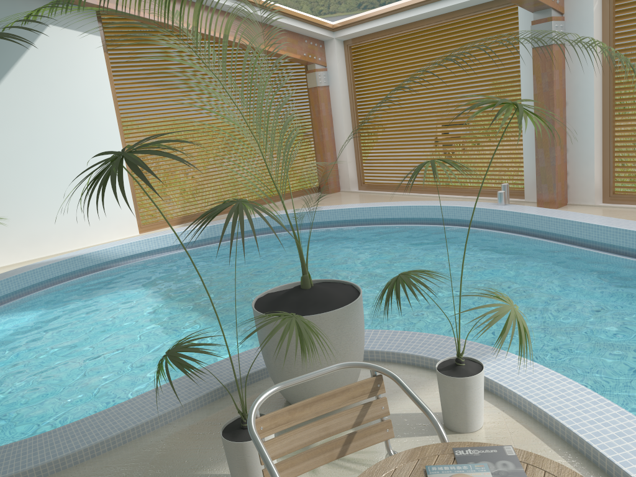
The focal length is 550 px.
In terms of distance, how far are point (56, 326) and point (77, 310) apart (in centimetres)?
48

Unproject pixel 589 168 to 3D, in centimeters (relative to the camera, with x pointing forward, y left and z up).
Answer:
(749, -368, 95)

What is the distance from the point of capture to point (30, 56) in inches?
321

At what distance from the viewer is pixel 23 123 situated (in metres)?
8.20

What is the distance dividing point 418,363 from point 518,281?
8.48ft

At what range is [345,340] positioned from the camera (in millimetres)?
3077

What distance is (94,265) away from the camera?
8.36 m

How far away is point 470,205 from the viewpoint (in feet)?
27.0

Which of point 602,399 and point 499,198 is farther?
point 499,198

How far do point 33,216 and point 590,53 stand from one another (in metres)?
8.25

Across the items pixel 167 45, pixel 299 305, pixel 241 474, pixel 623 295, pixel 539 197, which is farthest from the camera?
pixel 539 197

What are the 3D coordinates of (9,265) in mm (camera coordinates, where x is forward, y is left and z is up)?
(8264, 4636, -405)

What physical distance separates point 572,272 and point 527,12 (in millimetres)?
3948

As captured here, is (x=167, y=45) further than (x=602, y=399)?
No

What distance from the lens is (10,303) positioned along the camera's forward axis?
7235 mm

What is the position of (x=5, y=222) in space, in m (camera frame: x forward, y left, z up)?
(8.19, 4.65, 0.24)

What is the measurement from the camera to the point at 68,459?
9.73ft

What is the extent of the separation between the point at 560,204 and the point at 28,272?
739 centimetres

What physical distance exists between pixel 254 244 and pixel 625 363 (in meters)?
6.05

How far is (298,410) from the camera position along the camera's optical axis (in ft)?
6.64

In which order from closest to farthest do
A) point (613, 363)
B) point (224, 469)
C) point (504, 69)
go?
point (224, 469), point (613, 363), point (504, 69)

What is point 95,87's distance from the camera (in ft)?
28.8
